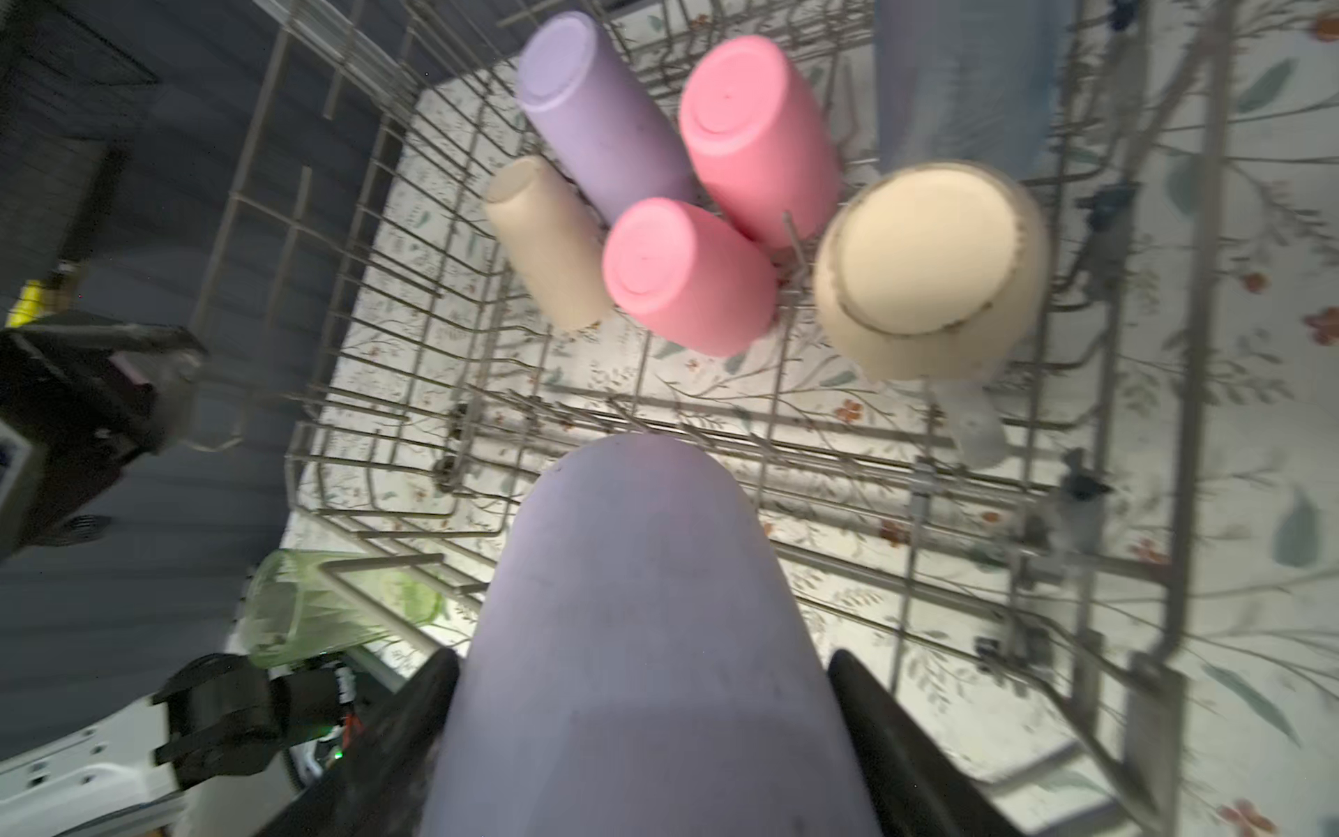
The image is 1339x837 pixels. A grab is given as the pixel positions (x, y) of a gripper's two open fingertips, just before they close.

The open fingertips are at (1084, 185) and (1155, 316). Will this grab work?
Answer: Yes

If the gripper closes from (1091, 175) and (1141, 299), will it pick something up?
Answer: Yes

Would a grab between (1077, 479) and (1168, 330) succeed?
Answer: No

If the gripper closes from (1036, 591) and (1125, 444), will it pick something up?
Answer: Yes

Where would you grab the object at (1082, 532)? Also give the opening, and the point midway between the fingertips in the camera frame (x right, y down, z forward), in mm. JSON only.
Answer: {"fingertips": [[1056, 576], [1129, 481]], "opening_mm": 44, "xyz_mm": [178, 45, 186]}

